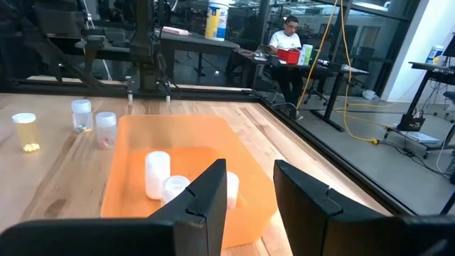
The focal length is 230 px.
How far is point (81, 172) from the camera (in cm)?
35.0
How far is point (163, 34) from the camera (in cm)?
122.0
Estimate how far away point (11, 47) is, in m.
0.58
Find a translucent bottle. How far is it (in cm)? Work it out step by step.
Pixel: (106, 118)
Opposite edges: (105, 111), (107, 148)
Apparent size = √((107 - 105)² + (148 - 111)²) = 37 px
Real size ≈ 6.8 cm
Distance = focal length · real size / apparent size = 230 · 6.8 / 37 = 42.3 cm
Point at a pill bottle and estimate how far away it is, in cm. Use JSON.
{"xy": [175, 183], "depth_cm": 26.2}
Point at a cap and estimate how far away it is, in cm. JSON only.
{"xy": [81, 105], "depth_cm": 44.0}
